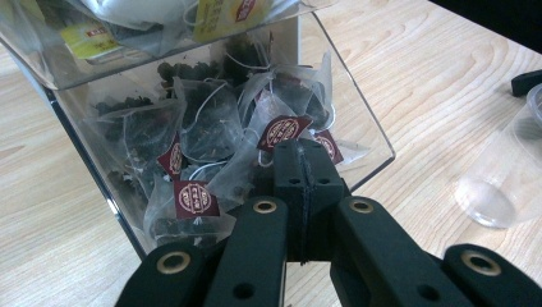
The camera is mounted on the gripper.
Distance of the cup located at [505, 179] from the lens? Report lengths in cm. Number only.
18.6
Tell me the distance between the camera and the spot at [460, 172]. Report lengths in cm. Number only.
24.3
The spot at [124, 55] and the spot at [65, 195]: which one is nearer to the camera?
spot at [124, 55]
What's the camera depth reading for the spot at [514, 136]? Report lengths in cm. Number only.
17.4
The spot at [63, 173] closer than 37 cm to the lens? Write 1 for yes and 0 for no.
1
Would you say the spot at [439, 219] lies more than 10 cm from where the camera is? Write 1 for yes and 0 for no.
1
